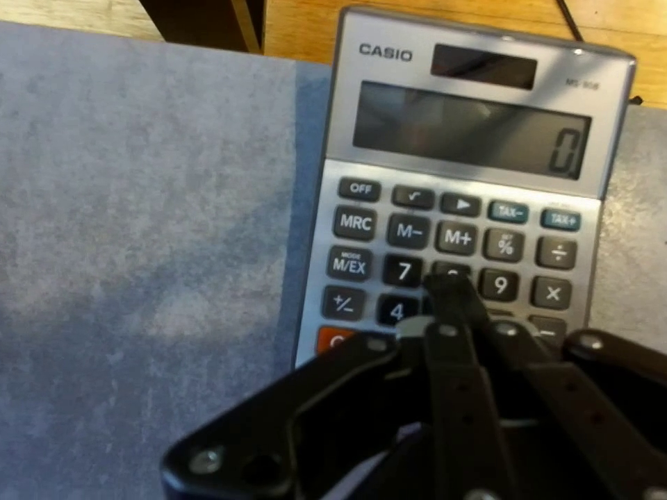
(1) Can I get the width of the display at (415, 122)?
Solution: ~0.9 inches
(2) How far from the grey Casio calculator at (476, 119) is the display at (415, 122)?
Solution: ~0.9 inches
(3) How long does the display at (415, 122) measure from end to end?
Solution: ~3.2 inches
